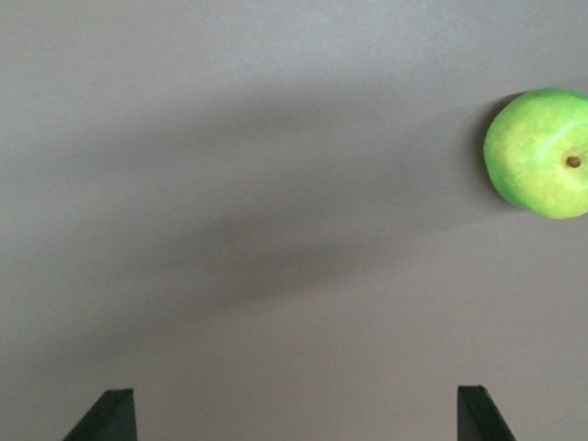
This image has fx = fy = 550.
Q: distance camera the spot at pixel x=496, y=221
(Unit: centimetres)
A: 38.6 cm
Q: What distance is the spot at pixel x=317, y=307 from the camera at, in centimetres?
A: 40.8 cm
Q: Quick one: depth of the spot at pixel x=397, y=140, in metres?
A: 0.374 m
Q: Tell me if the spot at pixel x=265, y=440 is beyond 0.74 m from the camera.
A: no
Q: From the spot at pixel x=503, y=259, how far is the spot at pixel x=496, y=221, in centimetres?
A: 3.0 cm
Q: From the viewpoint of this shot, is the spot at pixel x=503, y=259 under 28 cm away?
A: no
